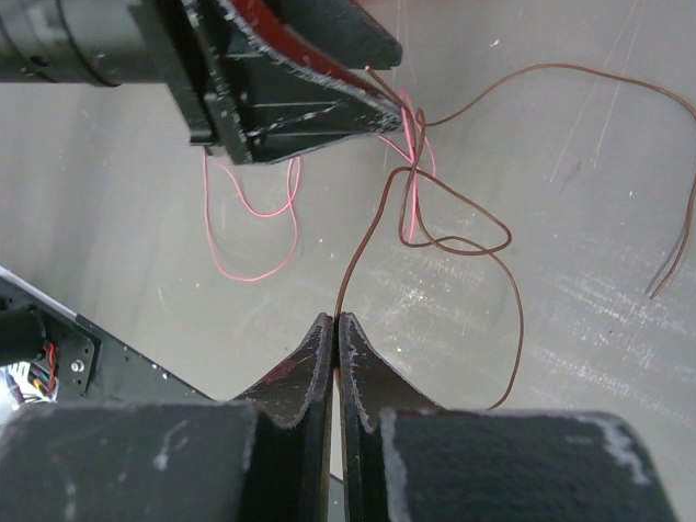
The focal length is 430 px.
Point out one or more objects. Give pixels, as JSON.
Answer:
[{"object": "pink cable", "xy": [252, 277]}, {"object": "thin brown cable", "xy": [360, 256]}]

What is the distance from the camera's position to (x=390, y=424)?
0.033m

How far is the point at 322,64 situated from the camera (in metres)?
0.175

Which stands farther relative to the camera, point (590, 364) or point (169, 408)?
point (590, 364)

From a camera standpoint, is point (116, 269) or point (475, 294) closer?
point (475, 294)

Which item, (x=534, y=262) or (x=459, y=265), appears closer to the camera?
(x=534, y=262)

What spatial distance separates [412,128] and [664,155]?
0.165 metres

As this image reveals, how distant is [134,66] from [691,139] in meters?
0.315

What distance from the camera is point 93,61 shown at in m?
0.172

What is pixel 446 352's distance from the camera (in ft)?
1.095

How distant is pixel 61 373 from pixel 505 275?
0.504 metres

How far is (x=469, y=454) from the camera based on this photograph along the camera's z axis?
31 mm

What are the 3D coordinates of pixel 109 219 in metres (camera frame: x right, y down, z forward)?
(-0.261, -0.045, 0.466)

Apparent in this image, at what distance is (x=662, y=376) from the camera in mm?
279

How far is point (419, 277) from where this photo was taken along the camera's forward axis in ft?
1.110

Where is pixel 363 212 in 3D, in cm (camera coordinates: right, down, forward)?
(1.3, -4.0, 35.2)

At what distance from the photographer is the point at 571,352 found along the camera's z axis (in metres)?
0.300
